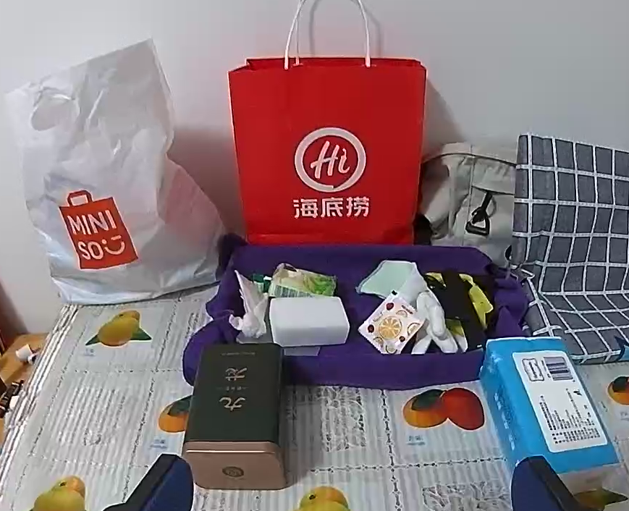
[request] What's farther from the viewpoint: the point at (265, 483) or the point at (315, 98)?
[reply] The point at (315, 98)
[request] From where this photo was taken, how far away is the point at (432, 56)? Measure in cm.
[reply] Roughly 57.8 cm
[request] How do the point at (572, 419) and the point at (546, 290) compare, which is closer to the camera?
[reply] The point at (572, 419)
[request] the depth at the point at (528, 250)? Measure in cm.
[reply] Roughly 51.7 cm
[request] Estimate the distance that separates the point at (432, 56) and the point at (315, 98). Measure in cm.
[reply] Roughly 21.0 cm
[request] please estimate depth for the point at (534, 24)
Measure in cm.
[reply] Roughly 54.2 cm
